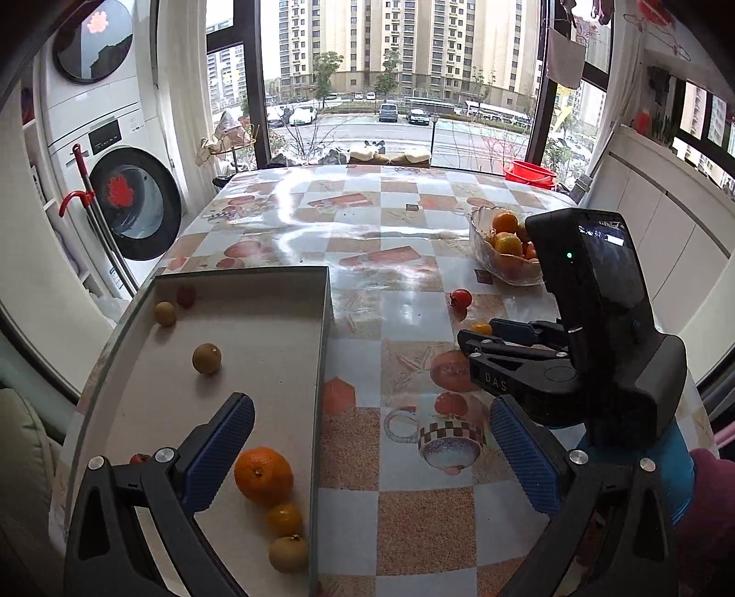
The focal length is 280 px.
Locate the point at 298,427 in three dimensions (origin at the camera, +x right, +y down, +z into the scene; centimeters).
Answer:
(-5.1, 8.2, 18.9)

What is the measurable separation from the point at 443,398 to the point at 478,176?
51.2 centimetres

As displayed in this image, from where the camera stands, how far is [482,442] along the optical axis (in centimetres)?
18.3

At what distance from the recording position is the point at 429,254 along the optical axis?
1.092ft

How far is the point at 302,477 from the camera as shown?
16.3 centimetres

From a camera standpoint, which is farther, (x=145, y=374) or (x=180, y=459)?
(x=145, y=374)

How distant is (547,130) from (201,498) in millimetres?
2132

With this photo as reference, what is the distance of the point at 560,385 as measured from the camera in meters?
0.11

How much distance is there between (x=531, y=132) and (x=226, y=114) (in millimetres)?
1865

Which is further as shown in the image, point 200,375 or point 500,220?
point 500,220

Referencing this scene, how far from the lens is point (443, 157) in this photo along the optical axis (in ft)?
7.77

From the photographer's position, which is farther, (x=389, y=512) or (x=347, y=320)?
(x=347, y=320)

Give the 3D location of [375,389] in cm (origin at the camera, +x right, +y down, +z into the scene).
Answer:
(0.4, 5.9, 21.5)

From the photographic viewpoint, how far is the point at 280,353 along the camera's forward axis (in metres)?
0.23

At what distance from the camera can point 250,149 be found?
4.647ft

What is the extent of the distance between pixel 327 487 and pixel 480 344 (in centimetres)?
14.8

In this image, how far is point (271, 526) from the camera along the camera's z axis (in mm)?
126

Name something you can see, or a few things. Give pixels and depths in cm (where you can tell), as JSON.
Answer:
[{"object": "red-handled mop", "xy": [87, 201]}, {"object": "brownish fruit", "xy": [288, 554]}, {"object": "yellow tomato", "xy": [481, 328]}, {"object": "glass bowl", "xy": [510, 270]}, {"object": "red basin", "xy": [528, 173], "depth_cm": 128.0}, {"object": "grey tray", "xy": [317, 350]}]
